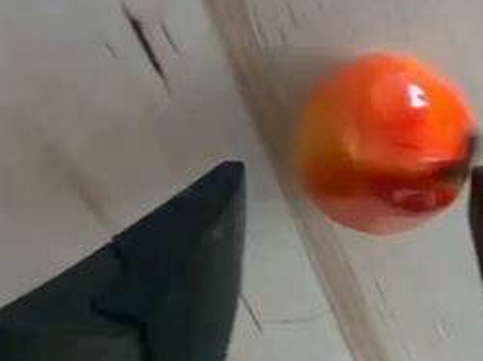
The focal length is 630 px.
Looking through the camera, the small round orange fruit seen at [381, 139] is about 10.5 cm away.
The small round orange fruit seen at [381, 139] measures 3.2 cm across.
